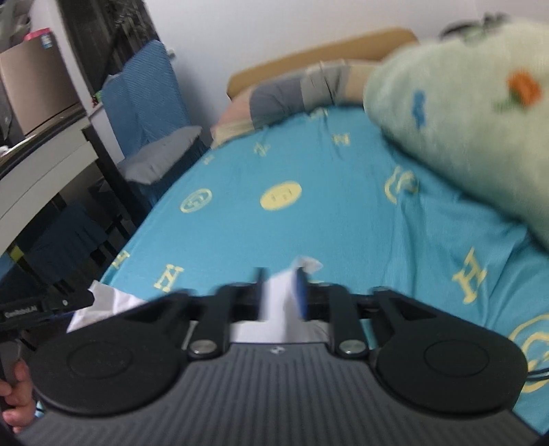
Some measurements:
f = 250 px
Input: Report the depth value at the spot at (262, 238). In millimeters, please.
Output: 334 mm
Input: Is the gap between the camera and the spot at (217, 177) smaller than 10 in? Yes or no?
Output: No
